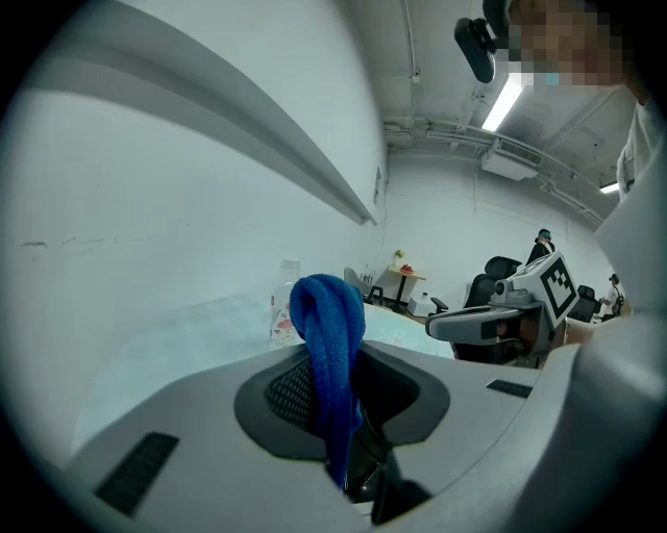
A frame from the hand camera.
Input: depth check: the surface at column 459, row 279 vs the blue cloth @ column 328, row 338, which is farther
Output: the surface at column 459, row 279
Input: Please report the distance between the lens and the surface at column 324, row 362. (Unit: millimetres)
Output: 80 millimetres
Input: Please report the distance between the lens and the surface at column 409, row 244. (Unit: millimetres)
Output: 2761 millimetres
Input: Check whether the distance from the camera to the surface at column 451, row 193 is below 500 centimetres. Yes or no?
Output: yes
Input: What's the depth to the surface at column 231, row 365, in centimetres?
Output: 6.4 centimetres
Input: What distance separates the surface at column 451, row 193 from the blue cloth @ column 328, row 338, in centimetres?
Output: 346.5 centimetres
